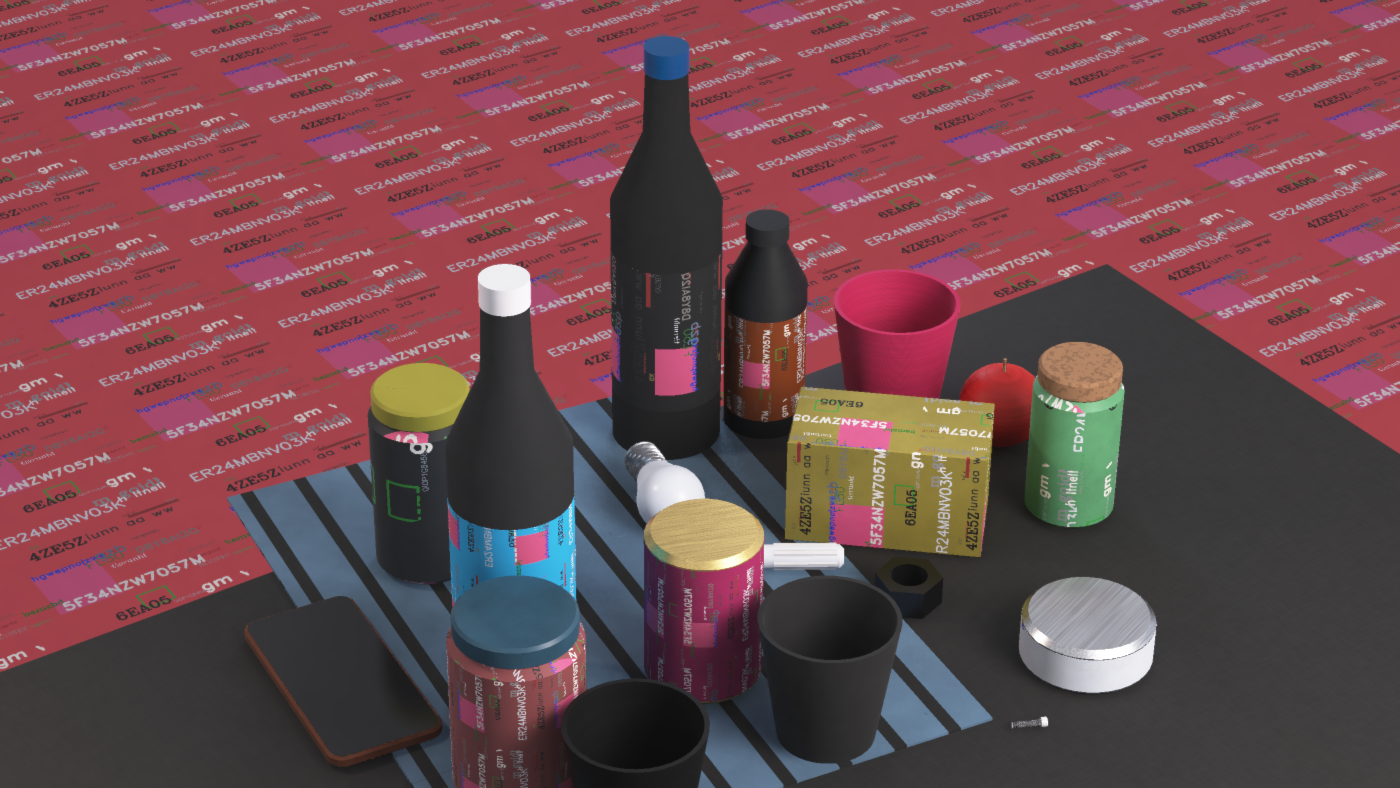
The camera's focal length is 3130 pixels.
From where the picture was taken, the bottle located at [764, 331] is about 2.2 m away.
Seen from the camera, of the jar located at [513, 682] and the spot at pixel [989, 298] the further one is the spot at pixel [989, 298].
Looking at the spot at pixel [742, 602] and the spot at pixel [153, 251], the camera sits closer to the spot at pixel [742, 602].
